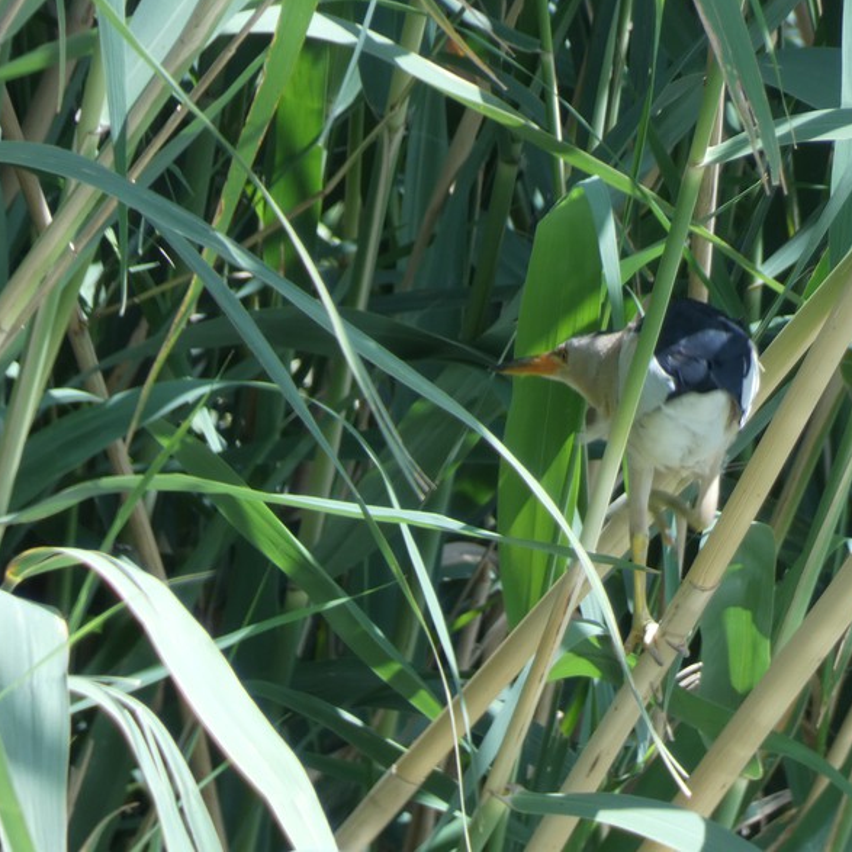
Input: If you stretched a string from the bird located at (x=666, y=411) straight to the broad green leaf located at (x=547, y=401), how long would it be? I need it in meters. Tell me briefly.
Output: Close to 0.113 m.
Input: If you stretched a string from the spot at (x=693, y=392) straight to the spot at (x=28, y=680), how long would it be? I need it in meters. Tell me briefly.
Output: Close to 0.328 m.
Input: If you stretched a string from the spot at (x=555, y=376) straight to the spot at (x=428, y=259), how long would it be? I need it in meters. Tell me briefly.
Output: Close to 0.297 m.
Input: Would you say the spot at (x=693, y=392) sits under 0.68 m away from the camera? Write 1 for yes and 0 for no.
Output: 0
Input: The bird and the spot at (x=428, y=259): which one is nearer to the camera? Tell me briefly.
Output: The bird, by the look of it.
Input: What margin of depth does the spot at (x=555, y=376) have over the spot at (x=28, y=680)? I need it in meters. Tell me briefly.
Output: Something like 0.219 m.
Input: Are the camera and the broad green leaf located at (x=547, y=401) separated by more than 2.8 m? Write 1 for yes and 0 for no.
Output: 0
